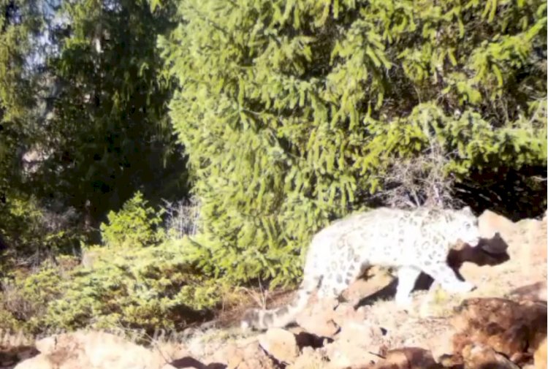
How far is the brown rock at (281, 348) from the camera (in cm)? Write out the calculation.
Edge pixels: (260, 345), (298, 345)
Actual size ≈ 29.8 cm
Size in the image = 298 - 260 = 38 px
Focal length ≈ 720 px
Distance = focal length · actual size / size in the image = 720 · 29.8 / 38 = 564.6 cm
